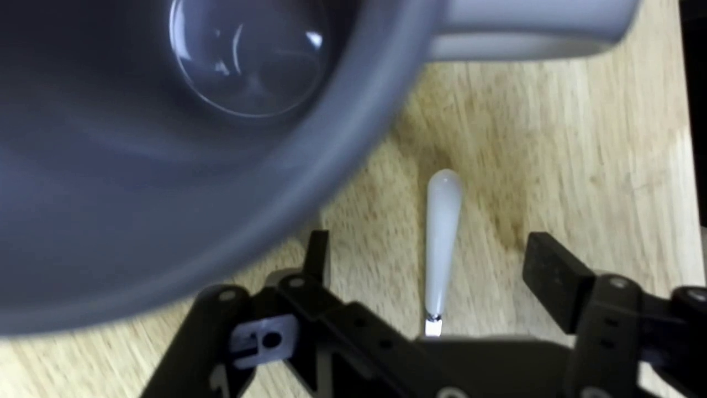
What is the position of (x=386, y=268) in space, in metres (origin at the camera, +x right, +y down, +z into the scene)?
(0.013, 0.029, 0.173)

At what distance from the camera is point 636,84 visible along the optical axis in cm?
15.6

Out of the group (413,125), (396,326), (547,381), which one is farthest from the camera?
(396,326)

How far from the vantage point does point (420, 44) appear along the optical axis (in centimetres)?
3.3

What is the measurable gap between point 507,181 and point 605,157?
0.040m

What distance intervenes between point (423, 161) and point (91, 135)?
0.112 meters

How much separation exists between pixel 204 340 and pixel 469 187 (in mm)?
115

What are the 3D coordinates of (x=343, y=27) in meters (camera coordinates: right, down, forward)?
(-0.004, -0.060, 0.140)

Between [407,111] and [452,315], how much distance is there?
91mm

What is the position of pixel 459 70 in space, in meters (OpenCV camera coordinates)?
(0.039, -0.050, 0.154)

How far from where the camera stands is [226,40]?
0.479ft

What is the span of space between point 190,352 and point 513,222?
0.433 ft

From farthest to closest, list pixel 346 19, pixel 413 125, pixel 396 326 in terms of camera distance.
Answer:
pixel 396 326 > pixel 413 125 > pixel 346 19

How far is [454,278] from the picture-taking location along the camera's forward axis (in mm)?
175

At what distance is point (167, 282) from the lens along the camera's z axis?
0.036m

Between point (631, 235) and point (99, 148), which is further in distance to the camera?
point (631, 235)

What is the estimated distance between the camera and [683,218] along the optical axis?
17.0cm

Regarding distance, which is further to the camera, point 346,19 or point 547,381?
point 346,19

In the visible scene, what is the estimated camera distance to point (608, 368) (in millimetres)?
77

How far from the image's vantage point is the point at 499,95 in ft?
0.514

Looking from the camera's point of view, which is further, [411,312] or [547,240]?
[411,312]

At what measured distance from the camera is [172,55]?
0.472 ft

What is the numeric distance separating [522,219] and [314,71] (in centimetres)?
10.3
